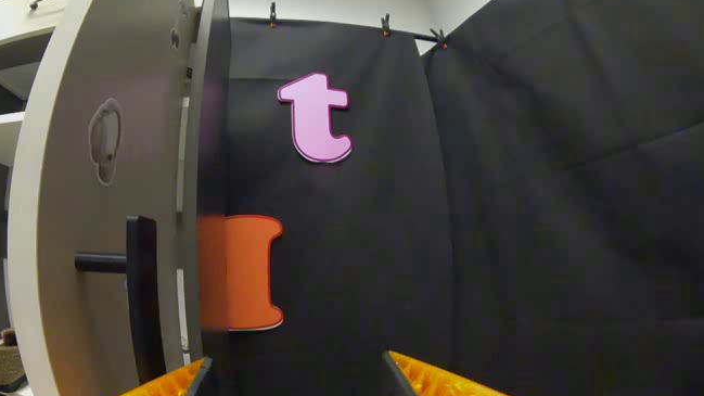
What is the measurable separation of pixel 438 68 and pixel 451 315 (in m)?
0.804

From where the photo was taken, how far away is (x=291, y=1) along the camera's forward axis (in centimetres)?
135.0

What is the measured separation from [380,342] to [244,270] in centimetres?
39.2

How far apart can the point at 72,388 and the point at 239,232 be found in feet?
2.341

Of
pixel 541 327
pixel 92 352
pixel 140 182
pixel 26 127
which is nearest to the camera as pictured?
pixel 26 127

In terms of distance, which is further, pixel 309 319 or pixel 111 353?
pixel 309 319

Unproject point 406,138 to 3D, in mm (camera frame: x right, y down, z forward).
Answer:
(149, -179, 907)

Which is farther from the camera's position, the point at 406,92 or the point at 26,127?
the point at 406,92

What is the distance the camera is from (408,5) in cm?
156.6

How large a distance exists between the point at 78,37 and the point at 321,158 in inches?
29.52

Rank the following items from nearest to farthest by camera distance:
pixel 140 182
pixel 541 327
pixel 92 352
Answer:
pixel 92 352 → pixel 140 182 → pixel 541 327

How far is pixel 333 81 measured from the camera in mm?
904

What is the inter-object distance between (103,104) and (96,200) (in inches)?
2.40

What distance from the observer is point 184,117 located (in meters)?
0.357

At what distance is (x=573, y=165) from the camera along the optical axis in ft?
2.017

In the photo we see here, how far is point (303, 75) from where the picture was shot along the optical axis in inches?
34.94

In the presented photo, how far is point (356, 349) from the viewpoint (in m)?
0.779

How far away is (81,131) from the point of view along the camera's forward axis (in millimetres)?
123

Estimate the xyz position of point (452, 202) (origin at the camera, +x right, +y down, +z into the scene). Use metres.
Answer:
(0.276, 0.013, 0.910)

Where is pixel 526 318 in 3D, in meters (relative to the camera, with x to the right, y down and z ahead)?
(0.412, 0.305, 0.676)

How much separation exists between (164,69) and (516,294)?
81.6 cm

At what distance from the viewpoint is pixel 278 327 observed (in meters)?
0.765

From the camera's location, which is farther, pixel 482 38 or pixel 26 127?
pixel 482 38
